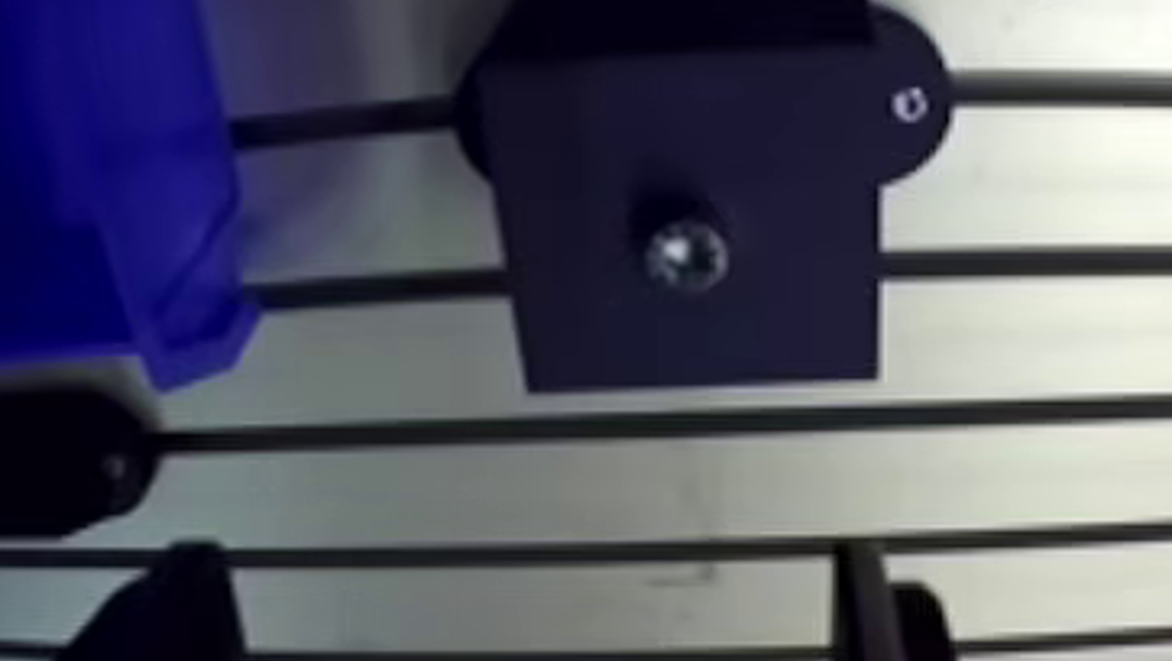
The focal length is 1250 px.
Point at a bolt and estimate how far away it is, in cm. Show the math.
Position in the image: (687, 247)
Edges: (642, 255), (730, 255)
Span in pixels = 730 - 642 = 88 px
Real span ≈ 1.7 cm
Depth = focal length · real span / span in pixels = 1250 · 1.7 / 88 = 24.1 cm
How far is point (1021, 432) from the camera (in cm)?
35.7
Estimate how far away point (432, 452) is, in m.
0.362
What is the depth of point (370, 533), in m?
0.382
